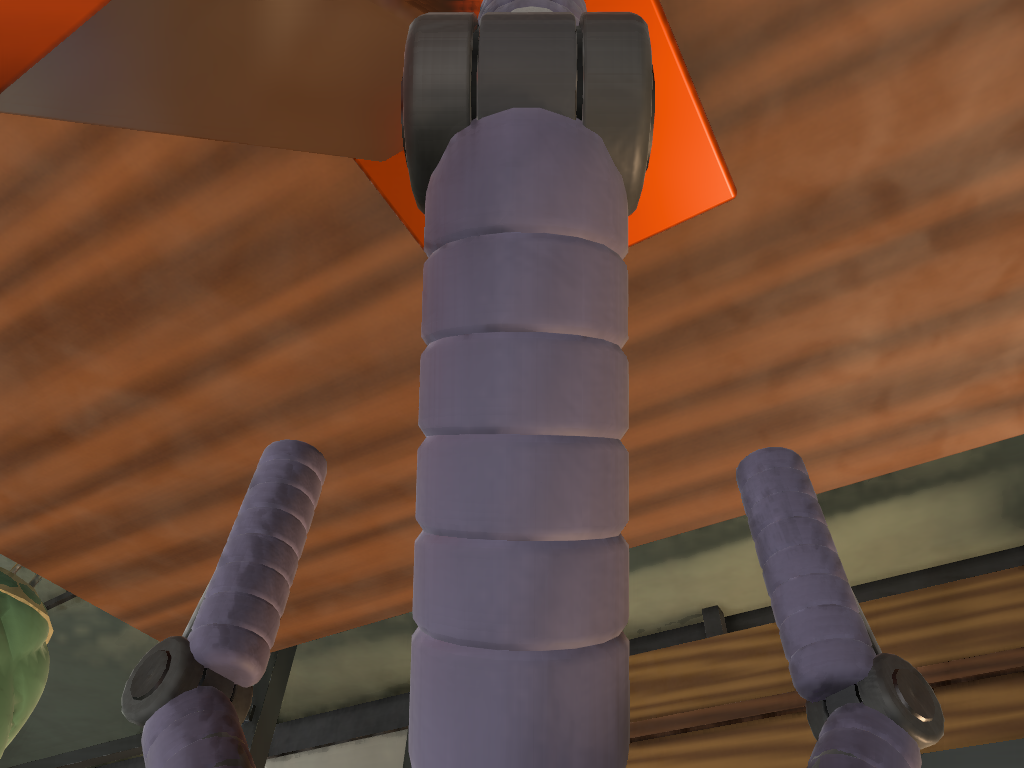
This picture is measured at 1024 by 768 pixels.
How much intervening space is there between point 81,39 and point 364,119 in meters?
0.056

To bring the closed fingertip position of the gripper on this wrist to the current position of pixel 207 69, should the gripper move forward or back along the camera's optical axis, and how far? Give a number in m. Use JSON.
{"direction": "back", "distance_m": 0.052}

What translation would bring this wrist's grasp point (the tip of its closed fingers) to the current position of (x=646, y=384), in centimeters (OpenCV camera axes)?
(6.1, 0.6, 20.8)

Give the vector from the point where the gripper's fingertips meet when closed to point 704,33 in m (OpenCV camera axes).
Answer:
(0.060, -0.110, 0.101)

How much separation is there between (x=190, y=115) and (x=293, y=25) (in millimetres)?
20

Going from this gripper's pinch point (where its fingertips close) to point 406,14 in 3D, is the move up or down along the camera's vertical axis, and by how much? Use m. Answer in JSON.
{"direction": "up", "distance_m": 0.041}

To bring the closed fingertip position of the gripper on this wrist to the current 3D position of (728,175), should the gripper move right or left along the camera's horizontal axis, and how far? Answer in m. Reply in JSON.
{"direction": "right", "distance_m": 0.057}

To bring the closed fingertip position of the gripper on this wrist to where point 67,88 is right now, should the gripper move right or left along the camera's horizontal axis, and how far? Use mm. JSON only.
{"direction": "left", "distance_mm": 49}

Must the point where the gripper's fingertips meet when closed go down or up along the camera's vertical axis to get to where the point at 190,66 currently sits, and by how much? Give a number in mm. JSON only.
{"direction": "up", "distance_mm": 30}

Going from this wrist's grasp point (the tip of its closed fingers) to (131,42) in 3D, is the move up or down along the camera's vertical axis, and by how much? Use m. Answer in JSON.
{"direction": "up", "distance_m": 0.028}

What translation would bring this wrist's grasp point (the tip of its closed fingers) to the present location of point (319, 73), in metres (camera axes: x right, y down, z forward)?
(-0.029, -0.036, -0.038)

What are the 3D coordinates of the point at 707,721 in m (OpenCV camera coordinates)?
(0.427, 0.738, 1.555)

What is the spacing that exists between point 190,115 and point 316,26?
2.1cm

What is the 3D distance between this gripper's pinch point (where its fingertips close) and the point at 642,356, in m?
0.204

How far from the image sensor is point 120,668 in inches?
98.07

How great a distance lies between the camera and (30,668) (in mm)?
581

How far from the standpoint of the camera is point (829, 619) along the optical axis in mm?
117

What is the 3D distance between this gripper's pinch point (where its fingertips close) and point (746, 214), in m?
0.180

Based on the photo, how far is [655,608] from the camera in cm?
209.8

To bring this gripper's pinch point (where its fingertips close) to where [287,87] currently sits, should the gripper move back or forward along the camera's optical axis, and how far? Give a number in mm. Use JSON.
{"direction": "back", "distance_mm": 39}
